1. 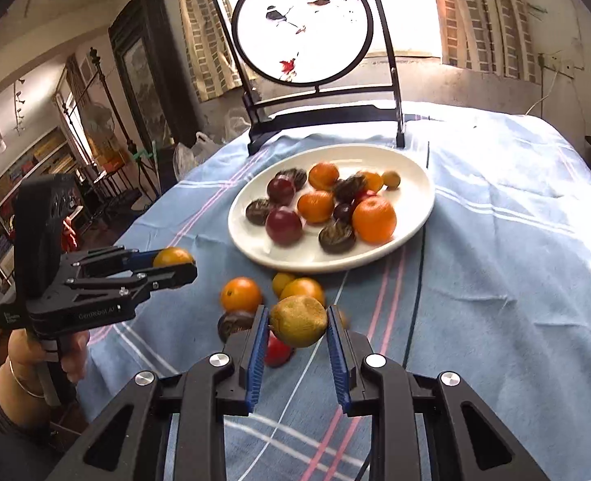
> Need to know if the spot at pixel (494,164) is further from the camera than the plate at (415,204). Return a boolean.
True
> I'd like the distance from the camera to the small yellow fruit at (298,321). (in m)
Around 0.110 meters
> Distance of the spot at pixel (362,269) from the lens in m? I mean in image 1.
Around 0.239 meters
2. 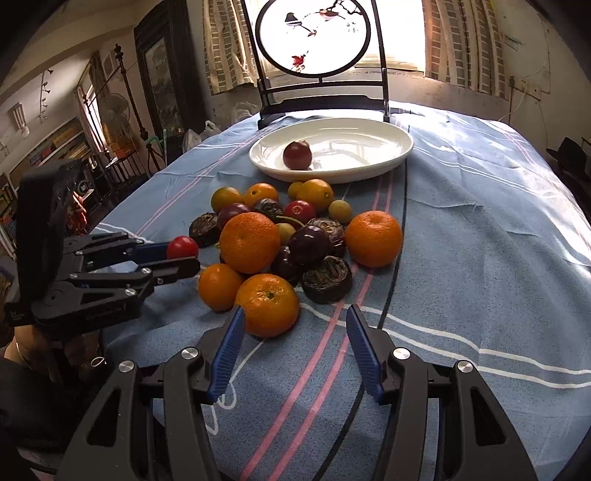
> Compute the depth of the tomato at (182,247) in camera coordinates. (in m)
Around 0.177 meters
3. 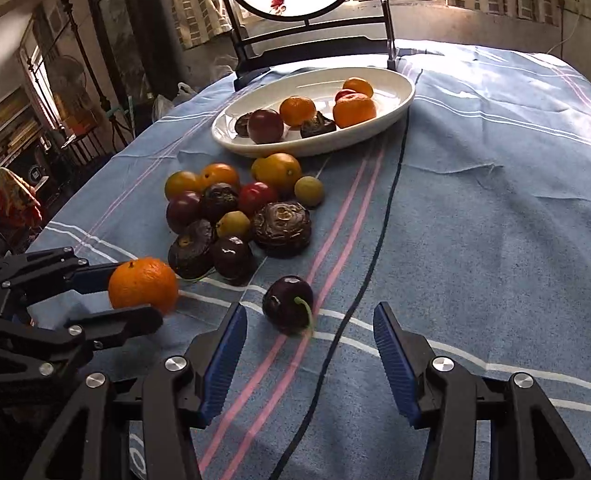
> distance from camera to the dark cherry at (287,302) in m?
Around 0.147 meters
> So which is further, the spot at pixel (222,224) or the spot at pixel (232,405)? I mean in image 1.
The spot at pixel (222,224)
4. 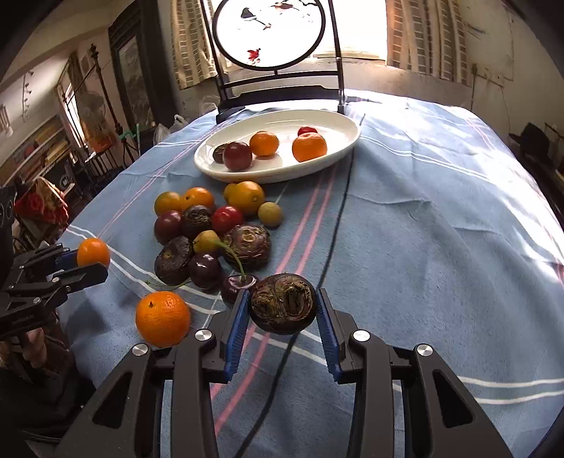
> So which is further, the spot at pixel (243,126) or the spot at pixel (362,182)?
The spot at pixel (243,126)
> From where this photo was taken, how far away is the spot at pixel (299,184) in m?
Around 0.255 meters
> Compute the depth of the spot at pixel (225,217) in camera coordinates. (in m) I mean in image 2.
Around 0.213 meters
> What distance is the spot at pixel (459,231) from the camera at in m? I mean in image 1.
Around 0.218 meters
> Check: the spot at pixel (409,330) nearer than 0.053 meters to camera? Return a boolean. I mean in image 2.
False
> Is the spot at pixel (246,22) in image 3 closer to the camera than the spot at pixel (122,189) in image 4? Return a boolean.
False
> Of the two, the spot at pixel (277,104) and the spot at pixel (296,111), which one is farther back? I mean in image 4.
The spot at pixel (277,104)
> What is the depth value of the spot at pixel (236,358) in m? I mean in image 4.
Around 0.077 meters
